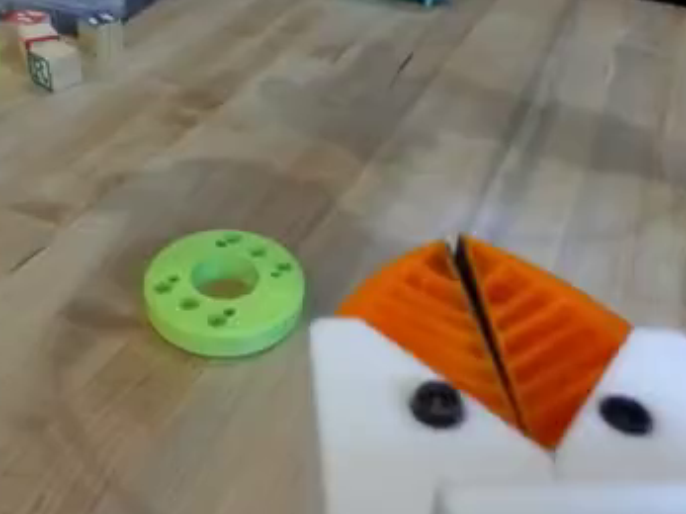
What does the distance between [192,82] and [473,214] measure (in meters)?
0.274

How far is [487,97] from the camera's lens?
2.106 ft

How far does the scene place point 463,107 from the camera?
62.1 cm

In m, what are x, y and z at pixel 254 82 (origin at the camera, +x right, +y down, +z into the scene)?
(-0.078, -0.154, 0.622)

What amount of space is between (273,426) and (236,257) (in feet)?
0.349

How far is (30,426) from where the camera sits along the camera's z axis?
0.327m

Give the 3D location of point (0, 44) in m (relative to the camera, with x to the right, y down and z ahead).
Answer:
(-0.311, -0.193, 0.626)

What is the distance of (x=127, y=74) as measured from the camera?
609 mm

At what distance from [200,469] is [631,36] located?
2.233ft

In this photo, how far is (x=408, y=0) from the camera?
2.657 ft

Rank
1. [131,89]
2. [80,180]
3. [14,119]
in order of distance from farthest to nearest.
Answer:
[131,89] → [14,119] → [80,180]

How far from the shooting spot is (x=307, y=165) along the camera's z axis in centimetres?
52.6

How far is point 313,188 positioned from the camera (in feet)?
1.653

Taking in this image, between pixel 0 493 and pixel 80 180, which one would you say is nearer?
pixel 0 493

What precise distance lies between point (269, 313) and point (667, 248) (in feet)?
0.918

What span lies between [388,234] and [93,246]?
0.613 ft

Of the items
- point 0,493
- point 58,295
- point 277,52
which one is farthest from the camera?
point 277,52

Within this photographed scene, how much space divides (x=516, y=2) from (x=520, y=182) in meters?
0.387

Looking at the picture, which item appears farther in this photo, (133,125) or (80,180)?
(133,125)

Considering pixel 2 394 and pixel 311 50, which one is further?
pixel 311 50

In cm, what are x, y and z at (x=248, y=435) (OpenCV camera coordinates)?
(-4.5, 8.4, 33.8)

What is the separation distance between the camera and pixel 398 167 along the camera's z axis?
1.759 feet

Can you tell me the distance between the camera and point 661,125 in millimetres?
633
